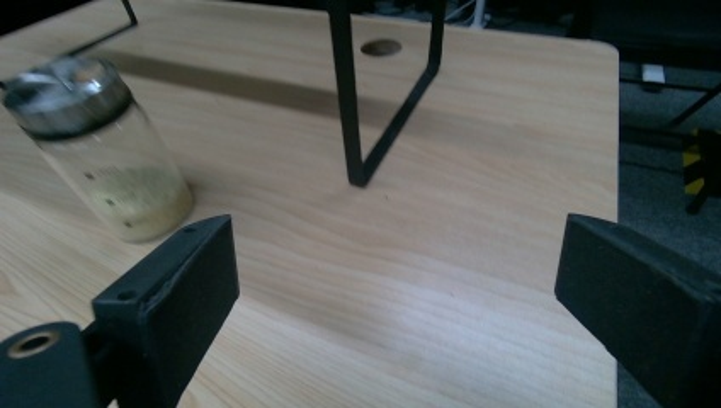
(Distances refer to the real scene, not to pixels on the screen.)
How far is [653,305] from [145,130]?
0.242m

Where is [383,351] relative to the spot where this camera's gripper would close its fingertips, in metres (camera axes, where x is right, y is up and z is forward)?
(0.003, -0.068, 0.076)

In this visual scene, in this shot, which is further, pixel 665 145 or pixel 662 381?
pixel 665 145

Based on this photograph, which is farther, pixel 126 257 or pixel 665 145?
pixel 665 145

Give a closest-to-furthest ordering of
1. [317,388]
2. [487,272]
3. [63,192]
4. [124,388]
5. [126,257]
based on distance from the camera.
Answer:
[124,388]
[317,388]
[487,272]
[126,257]
[63,192]

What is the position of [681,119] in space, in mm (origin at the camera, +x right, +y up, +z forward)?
(1087, 286, 1243)

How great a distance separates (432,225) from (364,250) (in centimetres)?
4.8

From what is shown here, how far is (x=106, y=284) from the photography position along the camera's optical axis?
22.8 cm

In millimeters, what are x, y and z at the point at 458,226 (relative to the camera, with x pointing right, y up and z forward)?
(64, -15, 240)

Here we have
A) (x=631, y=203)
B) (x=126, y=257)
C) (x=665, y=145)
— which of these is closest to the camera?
(x=126, y=257)

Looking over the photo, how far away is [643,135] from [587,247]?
147.1 centimetres

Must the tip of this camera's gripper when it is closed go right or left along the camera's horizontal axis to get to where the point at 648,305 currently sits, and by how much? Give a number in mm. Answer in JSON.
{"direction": "right", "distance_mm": 46}

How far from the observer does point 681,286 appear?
0.063m

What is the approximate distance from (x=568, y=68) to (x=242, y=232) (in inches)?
13.74

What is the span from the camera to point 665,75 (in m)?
1.432

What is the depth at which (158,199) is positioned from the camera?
0.234 metres

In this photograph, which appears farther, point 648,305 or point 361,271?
point 361,271

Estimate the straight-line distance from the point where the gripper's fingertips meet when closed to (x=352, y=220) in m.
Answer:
0.138

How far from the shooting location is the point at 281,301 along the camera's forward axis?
212 millimetres

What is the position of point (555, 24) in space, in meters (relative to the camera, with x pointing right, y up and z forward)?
(1.015, 0.934, 1.908)

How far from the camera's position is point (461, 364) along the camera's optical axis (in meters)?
0.181

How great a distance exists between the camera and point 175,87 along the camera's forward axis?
39.8cm

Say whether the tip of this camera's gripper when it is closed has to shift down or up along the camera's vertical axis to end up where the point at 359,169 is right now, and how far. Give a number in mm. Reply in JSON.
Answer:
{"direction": "up", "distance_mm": 31}

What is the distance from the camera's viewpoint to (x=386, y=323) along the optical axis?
0.650 ft

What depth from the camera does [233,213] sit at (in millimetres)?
262

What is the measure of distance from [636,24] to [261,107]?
0.945m

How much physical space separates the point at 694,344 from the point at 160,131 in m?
0.380
